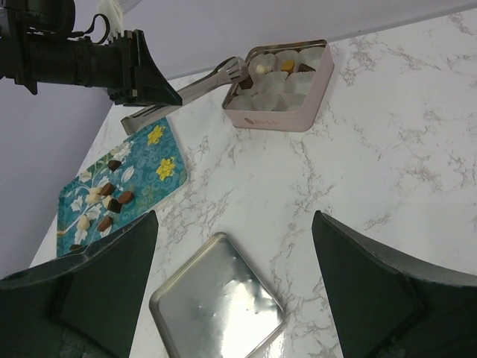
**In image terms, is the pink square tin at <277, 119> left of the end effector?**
No

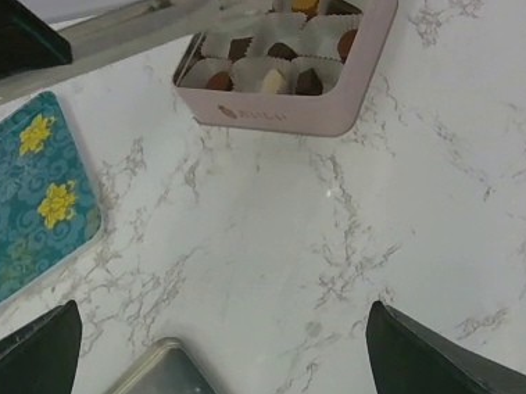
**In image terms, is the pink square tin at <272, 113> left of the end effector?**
No

